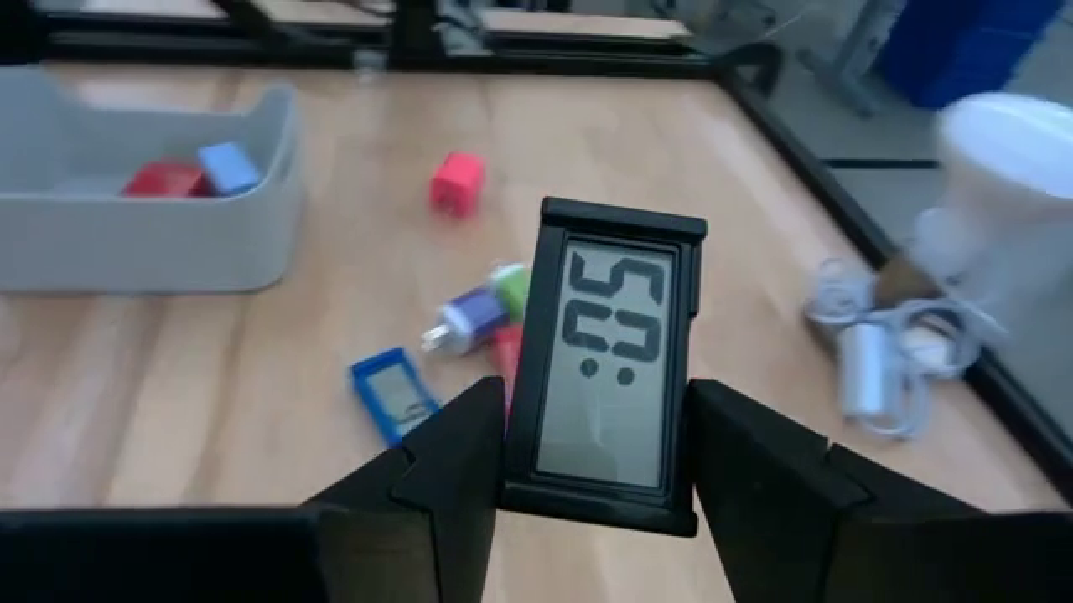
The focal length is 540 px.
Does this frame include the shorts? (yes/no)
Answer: no
